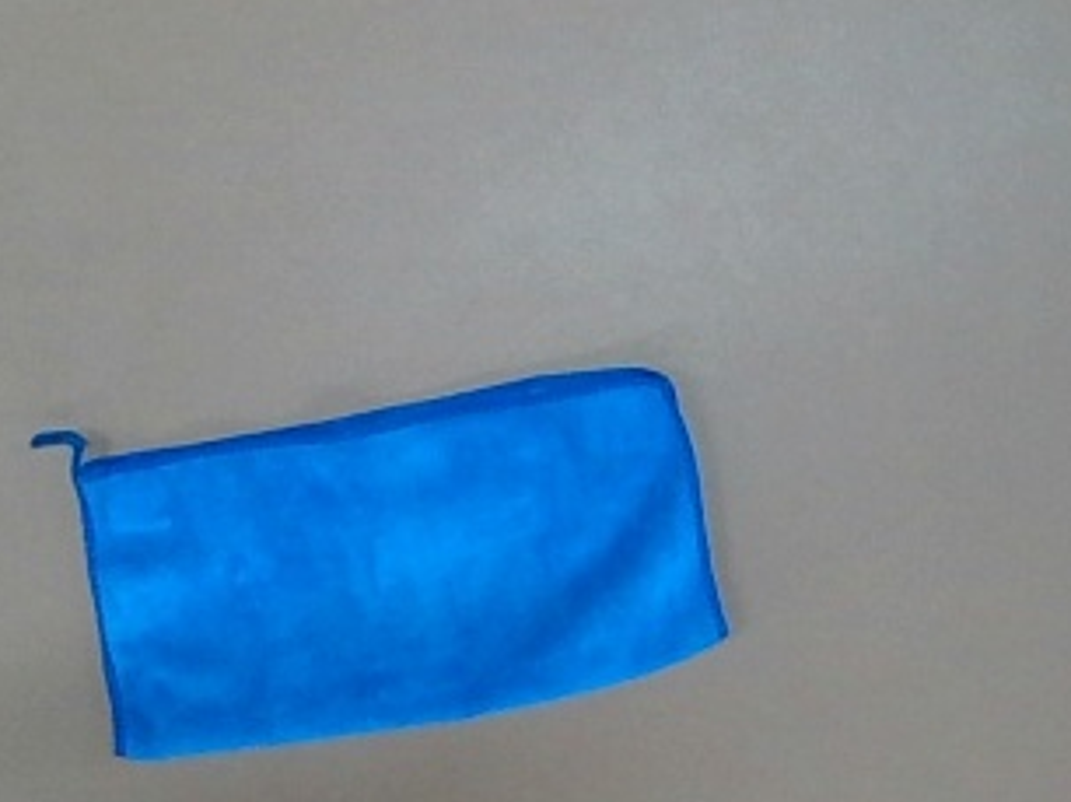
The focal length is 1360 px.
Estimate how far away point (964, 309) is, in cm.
63.0
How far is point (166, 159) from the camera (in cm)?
61.7
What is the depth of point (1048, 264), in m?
0.629
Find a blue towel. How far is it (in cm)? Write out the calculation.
Position in the image: (477, 551)
Edges: (97, 595), (701, 524)
Span in pixels = sqrt((701 - 97)**2 + (595 - 524)**2) = 608 px
True span ~ 28.5 cm
Depth = focal length * true span / span in pixels = 1360 * 28.5 / 608 = 63.8 cm
